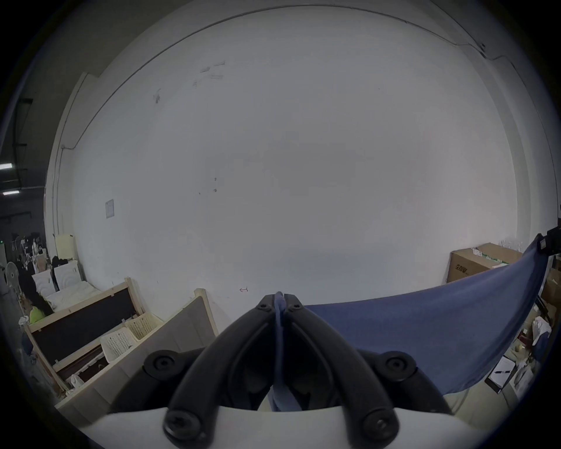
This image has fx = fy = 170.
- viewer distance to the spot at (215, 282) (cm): 87.1
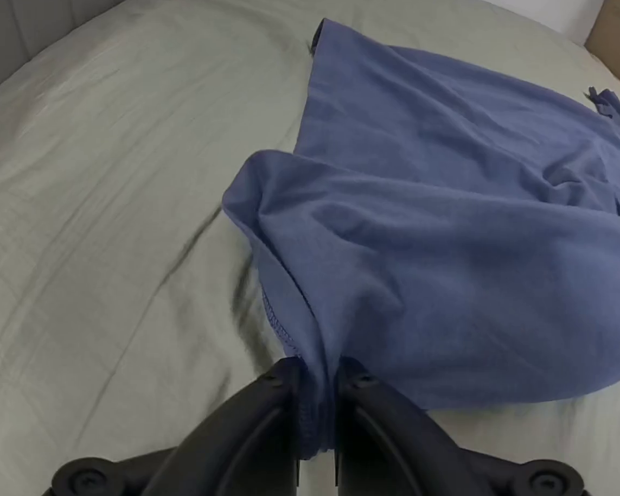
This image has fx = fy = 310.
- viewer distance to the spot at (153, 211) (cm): 16.4
